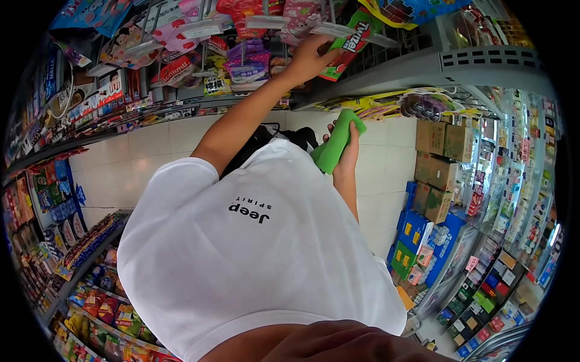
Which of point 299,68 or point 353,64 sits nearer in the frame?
point 299,68

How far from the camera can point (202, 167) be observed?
0.912 ft

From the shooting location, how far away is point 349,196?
0.44 meters

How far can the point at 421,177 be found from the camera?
61.38 inches

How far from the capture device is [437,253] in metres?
1.39

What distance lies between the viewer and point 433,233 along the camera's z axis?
4.641 feet

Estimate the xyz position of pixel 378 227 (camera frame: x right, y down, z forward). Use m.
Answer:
(1.037, 0.493, 1.834)

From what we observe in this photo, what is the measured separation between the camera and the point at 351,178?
17.09 inches

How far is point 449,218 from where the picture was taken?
1.40 m

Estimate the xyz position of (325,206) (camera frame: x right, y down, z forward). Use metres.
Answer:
(0.066, 0.039, 0.301)

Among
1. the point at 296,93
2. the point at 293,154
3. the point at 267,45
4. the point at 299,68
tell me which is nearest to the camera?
the point at 299,68

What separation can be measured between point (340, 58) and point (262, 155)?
0.28m

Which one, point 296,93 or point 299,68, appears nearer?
point 299,68

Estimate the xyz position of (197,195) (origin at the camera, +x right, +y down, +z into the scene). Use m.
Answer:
(-0.113, 0.016, 0.220)

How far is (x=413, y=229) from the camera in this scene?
5.282 ft

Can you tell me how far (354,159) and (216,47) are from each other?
0.54 meters

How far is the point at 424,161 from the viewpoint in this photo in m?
1.50

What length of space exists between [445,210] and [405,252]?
67.5 cm

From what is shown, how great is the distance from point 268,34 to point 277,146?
427 millimetres

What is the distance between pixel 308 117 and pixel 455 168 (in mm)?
1549

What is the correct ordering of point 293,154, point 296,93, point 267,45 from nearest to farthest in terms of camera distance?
point 293,154, point 267,45, point 296,93

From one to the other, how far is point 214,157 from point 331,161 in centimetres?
25.6

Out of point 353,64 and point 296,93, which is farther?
point 296,93
